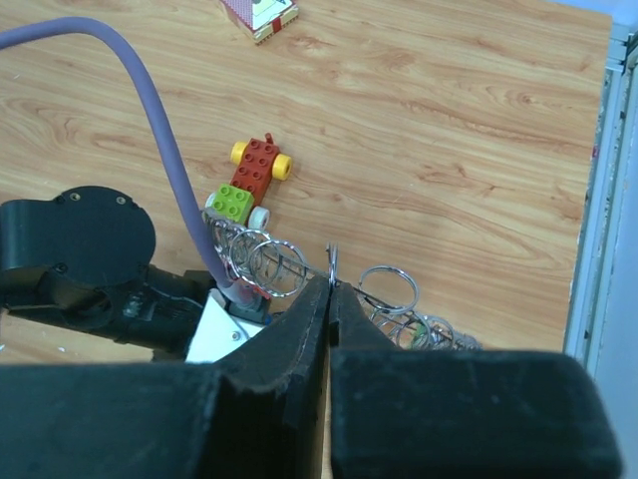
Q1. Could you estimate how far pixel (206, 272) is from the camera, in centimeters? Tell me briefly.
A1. In this image, the depth of pixel (206, 272) is roughly 34.6 cm.

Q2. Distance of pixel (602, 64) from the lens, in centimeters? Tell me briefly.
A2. The depth of pixel (602, 64) is 49.5 cm.

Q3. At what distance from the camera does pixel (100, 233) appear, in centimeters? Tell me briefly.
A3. From the lens, pixel (100, 233) is about 22.7 cm away.

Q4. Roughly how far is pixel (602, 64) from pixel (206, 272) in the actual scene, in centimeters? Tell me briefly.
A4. From pixel (602, 64) to pixel (206, 272) it is 51.9 cm.

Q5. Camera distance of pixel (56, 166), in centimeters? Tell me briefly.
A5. From the viewpoint of this photo, pixel (56, 166) is 49.9 cm away.

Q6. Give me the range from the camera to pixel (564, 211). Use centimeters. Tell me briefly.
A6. From the viewpoint of this photo, pixel (564, 211) is 44.9 cm away.

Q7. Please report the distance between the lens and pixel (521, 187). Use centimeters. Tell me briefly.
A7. The camera is separated from pixel (521, 187) by 45.9 cm.

